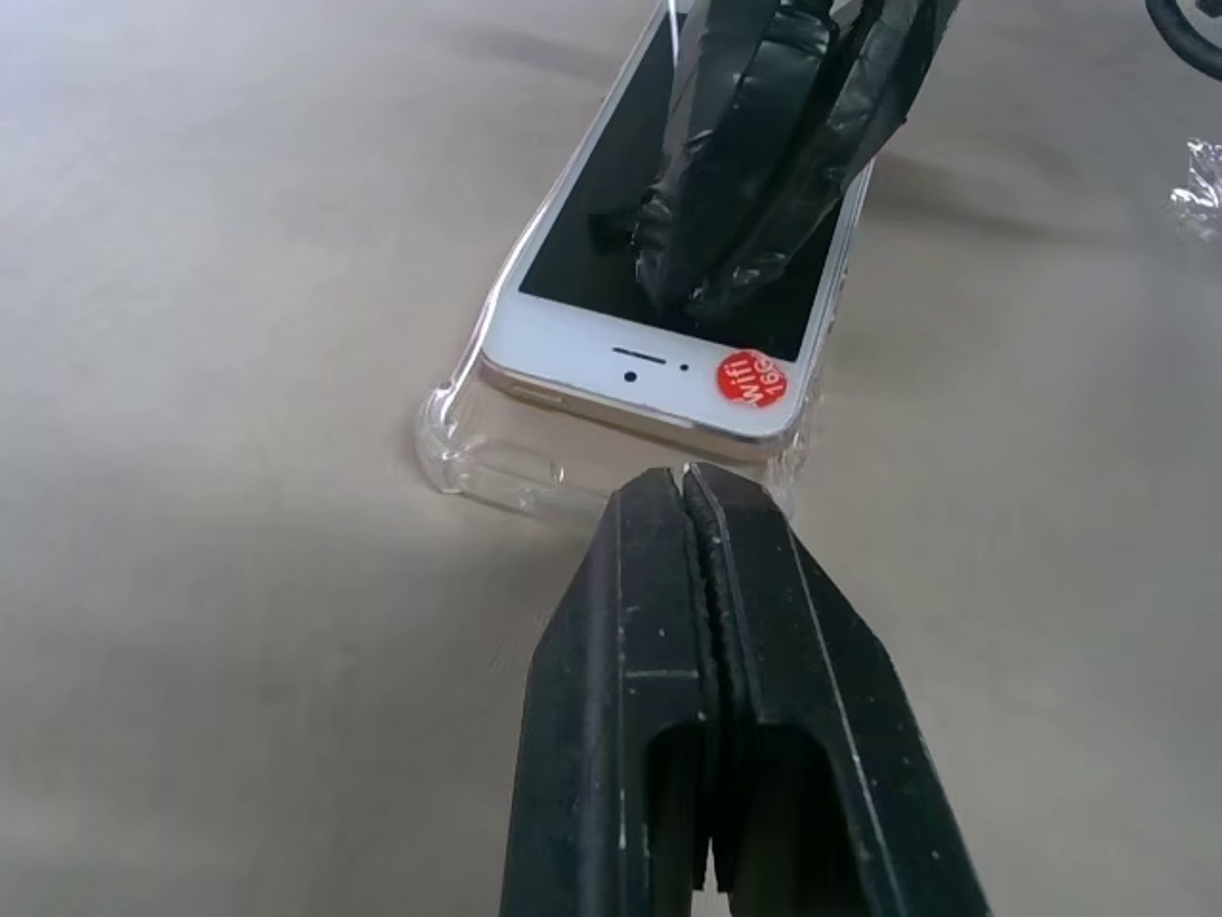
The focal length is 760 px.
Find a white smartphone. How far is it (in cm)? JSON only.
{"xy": [579, 342], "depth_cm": 11.8}
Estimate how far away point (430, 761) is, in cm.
8.9
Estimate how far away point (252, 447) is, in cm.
10.9
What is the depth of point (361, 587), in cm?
9.9
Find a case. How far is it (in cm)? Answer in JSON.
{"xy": [489, 447], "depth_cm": 11.3}
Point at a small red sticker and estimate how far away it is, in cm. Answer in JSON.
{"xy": [749, 377], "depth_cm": 11.4}
